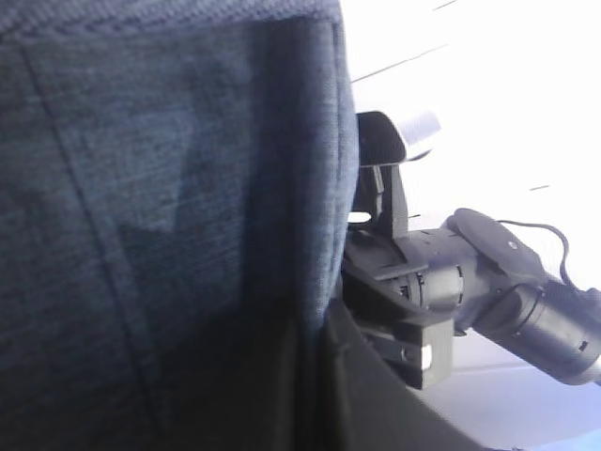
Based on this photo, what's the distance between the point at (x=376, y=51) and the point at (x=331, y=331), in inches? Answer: approximately 31 inches
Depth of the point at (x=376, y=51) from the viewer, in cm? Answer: approximately 82 centimetres
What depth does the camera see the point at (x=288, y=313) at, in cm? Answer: approximately 11 centimetres
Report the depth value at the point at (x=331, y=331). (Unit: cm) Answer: approximately 10 centimetres
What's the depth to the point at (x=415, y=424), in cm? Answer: approximately 7 centimetres
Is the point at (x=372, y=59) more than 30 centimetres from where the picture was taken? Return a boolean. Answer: true
